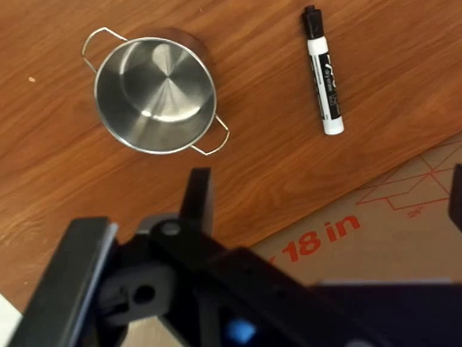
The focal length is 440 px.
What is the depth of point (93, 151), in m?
0.435
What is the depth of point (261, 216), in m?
0.466
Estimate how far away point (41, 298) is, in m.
0.085
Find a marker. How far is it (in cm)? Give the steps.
Pixel: (324, 76)
Opposite edges: (309, 5), (335, 134)
Apparent size = √((335 − 309)² + (134 − 5)²) = 132 px
Real size ≈ 12.4 cm
Distance from the camera = focal length × real size ÷ apparent size = 440 × 12.4 ÷ 132 = 41.3 cm
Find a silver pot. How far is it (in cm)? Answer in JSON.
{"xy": [155, 94], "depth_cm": 41.7}
